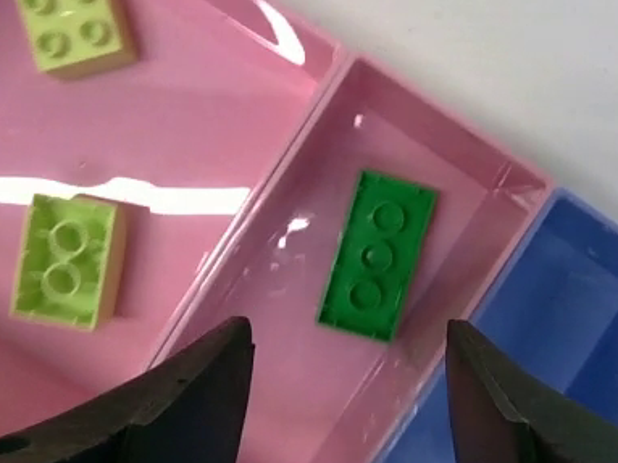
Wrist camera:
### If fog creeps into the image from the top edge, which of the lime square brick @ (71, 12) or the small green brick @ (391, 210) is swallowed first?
the lime square brick

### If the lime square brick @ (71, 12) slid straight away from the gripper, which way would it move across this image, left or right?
left

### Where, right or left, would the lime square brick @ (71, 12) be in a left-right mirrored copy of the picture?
right

